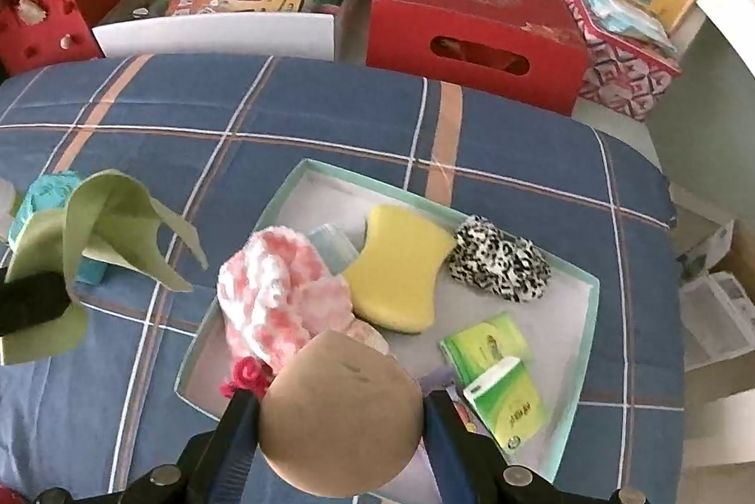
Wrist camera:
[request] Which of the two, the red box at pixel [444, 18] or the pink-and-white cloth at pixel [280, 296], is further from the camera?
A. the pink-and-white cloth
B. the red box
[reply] B
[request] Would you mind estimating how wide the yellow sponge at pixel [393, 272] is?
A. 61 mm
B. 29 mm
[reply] A
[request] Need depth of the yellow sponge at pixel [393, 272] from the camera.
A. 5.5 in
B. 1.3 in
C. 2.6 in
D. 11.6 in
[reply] D
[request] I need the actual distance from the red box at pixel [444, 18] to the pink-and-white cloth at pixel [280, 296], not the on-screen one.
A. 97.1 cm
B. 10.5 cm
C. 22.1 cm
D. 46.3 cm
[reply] D
